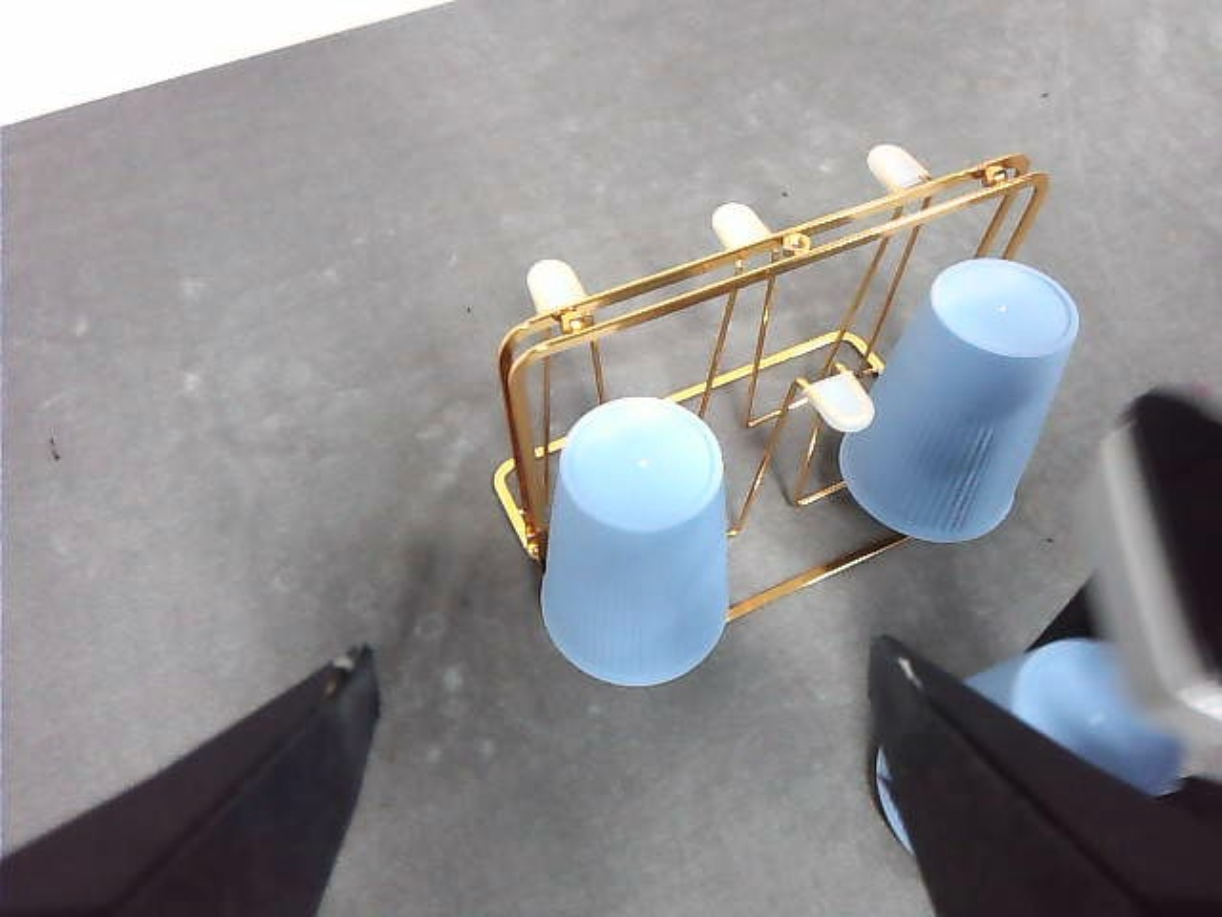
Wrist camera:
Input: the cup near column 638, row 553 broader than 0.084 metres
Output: nope
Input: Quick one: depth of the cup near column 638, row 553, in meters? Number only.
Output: 0.285
